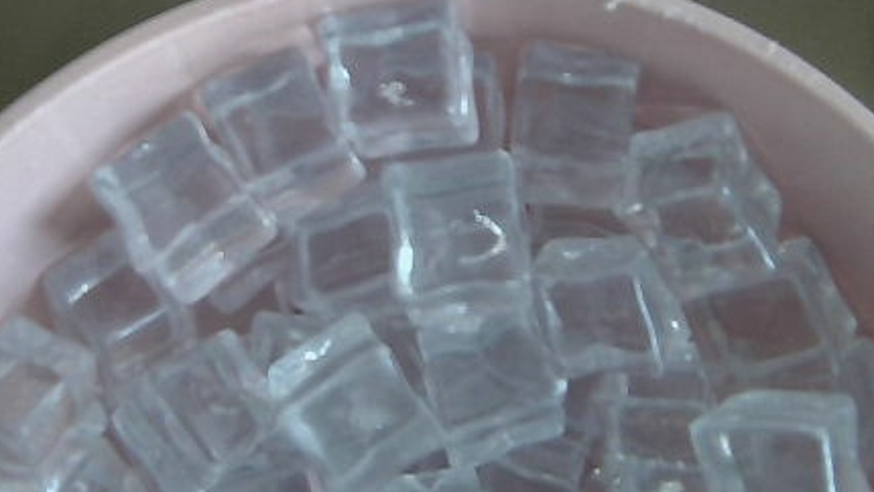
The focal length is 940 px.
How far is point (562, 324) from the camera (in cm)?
16.9
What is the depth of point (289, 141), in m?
0.157
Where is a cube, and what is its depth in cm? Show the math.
Pixel: (194, 228)
Edges: (133, 146), (228, 275)
Size in pixels = √((228 − 133)² + (275 − 146)²) = 160 px
True size ≈ 2.9 cm
Depth = focal length × true size / size in pixels = 940 × 2.9 / 160 = 17.0 cm
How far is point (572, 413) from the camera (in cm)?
17.6
